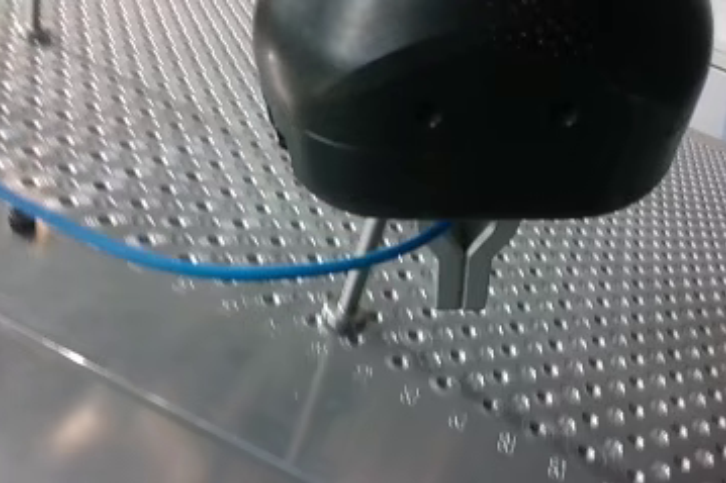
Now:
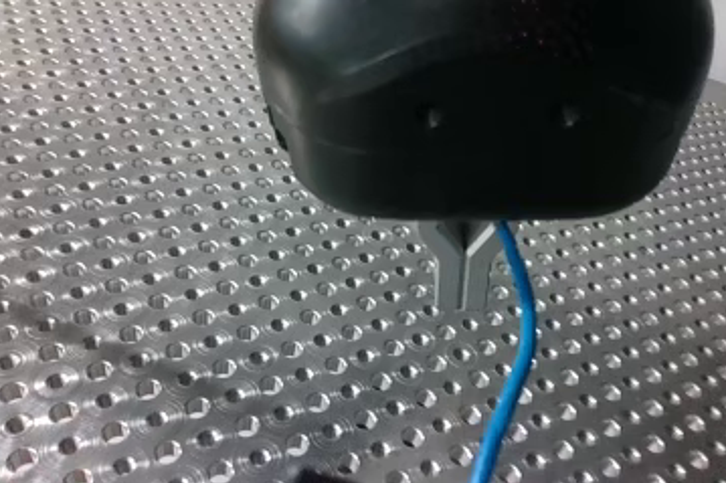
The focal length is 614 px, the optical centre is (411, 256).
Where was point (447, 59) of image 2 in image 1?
on the gripper
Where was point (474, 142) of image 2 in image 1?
on the gripper
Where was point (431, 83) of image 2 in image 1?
on the gripper
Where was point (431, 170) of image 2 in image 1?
on the gripper
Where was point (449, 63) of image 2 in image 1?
on the gripper
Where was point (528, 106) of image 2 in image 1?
on the gripper
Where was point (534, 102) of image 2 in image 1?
on the gripper
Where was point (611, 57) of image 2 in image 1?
on the gripper
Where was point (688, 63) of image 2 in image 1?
on the gripper
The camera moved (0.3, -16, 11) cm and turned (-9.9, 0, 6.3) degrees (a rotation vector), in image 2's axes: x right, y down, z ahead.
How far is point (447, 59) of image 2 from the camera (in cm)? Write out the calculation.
Same point in image 1: it moves with the camera, so can't triangulate
Depth by eye ≈ 7.5 cm
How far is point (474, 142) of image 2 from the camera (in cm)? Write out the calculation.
Same point in image 1: it moves with the camera, so can't triangulate
Depth by eye ≈ 8.4 cm
